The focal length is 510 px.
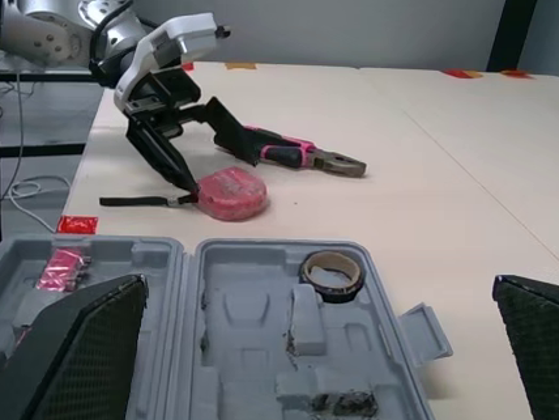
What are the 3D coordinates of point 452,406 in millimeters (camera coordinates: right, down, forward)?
(90, 102, 260)

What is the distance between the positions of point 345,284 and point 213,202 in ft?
0.438

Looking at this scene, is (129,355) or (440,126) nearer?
(129,355)

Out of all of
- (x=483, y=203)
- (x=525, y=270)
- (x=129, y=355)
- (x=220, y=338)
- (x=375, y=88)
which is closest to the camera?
(x=129, y=355)

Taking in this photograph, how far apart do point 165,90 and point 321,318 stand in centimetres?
24.2

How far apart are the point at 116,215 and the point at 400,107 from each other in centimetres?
42.4

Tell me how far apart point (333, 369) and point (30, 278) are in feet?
0.663

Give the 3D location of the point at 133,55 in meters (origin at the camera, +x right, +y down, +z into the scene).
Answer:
(-0.118, -0.123, 0.423)

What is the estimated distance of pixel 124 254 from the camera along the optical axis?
0.344 meters

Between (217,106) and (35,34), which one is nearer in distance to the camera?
(35,34)

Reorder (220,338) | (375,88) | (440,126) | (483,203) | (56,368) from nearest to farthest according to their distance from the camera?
(56,368), (220,338), (483,203), (440,126), (375,88)

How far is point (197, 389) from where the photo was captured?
25.2cm

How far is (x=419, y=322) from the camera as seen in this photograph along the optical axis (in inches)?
11.24

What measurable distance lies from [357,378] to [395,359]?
2.7cm

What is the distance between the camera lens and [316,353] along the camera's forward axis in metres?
0.280

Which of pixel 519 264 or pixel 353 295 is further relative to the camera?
pixel 519 264

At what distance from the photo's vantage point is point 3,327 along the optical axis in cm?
28.4

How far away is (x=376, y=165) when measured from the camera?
0.523 metres

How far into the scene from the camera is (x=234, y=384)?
26.0cm

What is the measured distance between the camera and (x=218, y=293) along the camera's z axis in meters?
0.325

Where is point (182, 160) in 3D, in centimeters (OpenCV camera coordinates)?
(-8.1, -4.0, 43.0)

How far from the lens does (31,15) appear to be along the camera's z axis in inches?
15.84

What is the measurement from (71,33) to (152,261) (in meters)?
0.209
